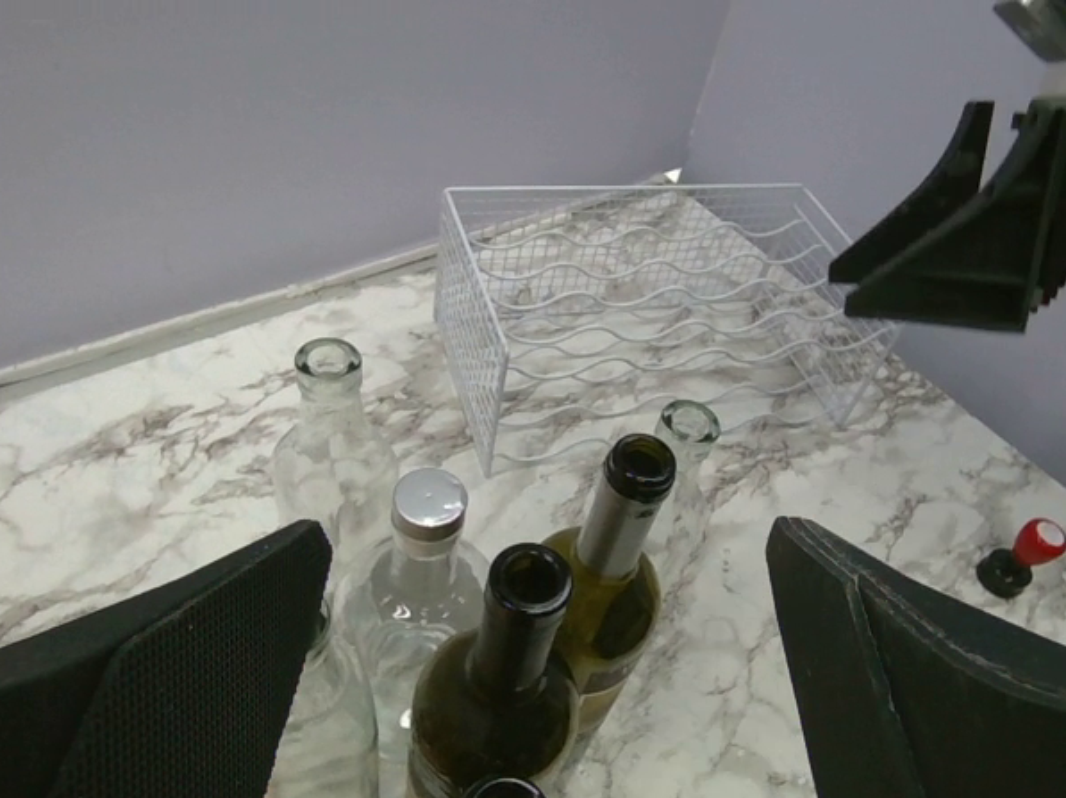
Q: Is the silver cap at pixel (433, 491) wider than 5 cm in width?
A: No.
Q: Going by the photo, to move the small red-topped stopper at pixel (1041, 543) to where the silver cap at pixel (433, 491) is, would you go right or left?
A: left
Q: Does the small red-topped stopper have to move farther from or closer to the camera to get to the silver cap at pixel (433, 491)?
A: closer
